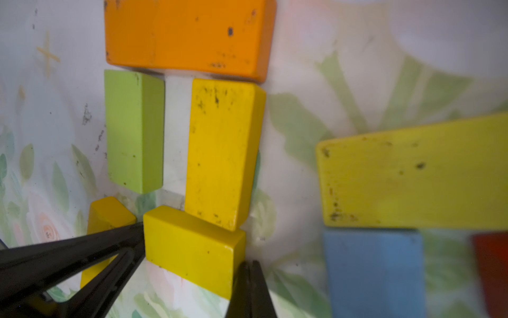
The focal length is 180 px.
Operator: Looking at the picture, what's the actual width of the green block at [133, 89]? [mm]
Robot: 33 millimeters.
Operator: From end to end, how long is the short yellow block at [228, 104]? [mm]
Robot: 59 millimeters.
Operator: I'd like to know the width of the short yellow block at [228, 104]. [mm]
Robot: 32 millimeters.
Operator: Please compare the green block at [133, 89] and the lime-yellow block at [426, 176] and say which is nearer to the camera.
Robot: The lime-yellow block.
